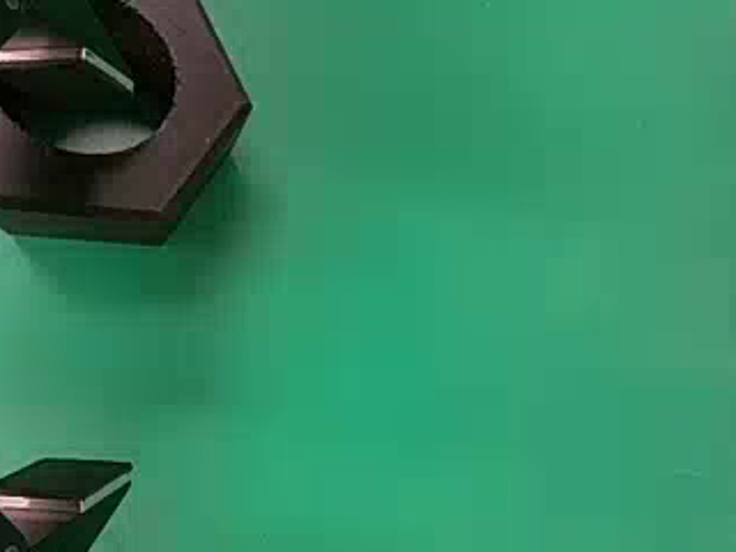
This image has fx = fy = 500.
Measured from the camera, point (709, 297) is 32.8 centimetres away.
Measured from the camera, point (704, 152) is 34.1 centimetres away.
Measured from the camera, point (514, 42) is 27.8 centimetres away.
Measured from the camera, point (412, 74) is 24.8 centimetres away.
Measured from the camera, point (454, 116) is 25.7 centimetres away.
Measured from the camera, point (157, 477) is 18.5 centimetres away.
In camera coordinates, point (54, 440) has a depth of 17.3 centimetres.
